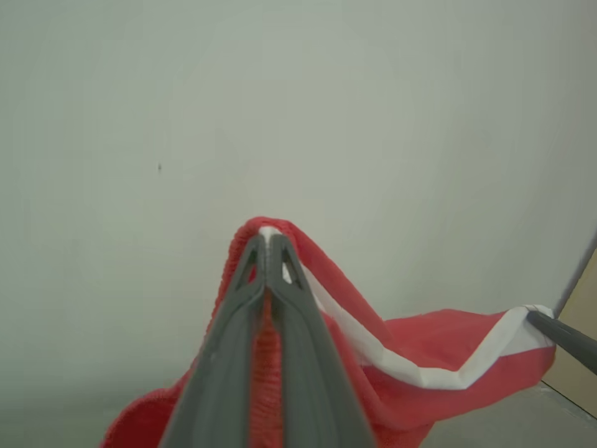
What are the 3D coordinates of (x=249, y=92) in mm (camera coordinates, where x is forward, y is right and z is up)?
(393, -64, 172)

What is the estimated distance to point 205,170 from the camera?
39.0cm

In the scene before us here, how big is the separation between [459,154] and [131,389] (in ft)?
2.334

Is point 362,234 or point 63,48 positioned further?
point 362,234

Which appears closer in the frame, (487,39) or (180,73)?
(180,73)

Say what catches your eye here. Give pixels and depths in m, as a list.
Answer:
- pale wall (114,125): 0.323 m

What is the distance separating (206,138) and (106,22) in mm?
158

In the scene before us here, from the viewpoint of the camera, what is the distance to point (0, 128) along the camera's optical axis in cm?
26.9

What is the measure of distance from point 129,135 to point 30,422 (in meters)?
0.418

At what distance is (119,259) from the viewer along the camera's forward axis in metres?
0.360

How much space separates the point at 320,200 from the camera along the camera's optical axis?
0.498 metres

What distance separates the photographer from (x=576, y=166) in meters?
0.849

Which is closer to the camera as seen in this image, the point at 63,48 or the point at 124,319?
the point at 63,48

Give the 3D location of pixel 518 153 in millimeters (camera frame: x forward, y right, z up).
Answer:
(710, 481, 155)

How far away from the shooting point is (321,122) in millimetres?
458

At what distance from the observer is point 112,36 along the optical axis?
0.301m

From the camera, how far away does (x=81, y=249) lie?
335mm

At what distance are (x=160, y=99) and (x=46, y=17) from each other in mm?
130
